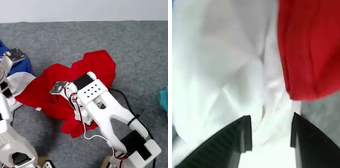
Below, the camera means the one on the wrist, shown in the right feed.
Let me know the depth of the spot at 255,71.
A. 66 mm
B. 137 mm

B.

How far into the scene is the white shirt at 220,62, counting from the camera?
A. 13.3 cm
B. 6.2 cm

A.

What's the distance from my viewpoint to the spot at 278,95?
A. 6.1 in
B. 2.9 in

A.

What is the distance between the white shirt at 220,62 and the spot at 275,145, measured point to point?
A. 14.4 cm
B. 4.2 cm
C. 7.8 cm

C.

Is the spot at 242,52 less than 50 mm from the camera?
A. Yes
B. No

B.

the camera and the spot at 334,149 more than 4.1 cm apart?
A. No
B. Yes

B.

